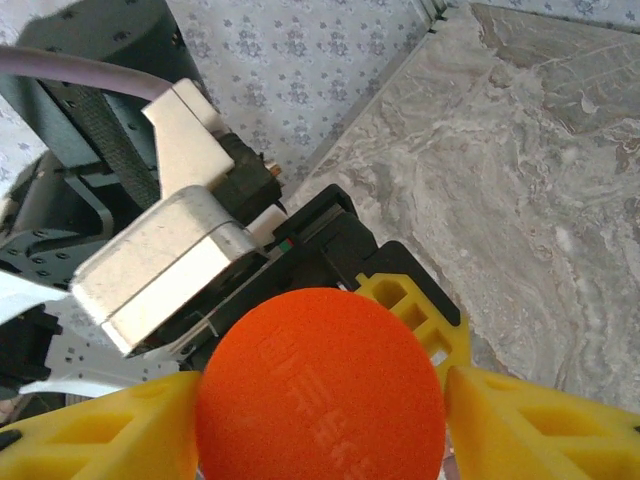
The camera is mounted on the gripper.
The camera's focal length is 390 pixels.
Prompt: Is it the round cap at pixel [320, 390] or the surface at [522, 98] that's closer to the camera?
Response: round cap at pixel [320, 390]

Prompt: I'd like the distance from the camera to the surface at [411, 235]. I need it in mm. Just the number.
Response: 571

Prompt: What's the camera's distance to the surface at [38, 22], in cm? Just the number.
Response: 15.6

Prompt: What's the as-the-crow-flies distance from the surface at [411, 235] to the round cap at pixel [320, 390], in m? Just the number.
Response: 0.513

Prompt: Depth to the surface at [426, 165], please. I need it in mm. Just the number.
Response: 605

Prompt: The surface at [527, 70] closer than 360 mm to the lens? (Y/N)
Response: N

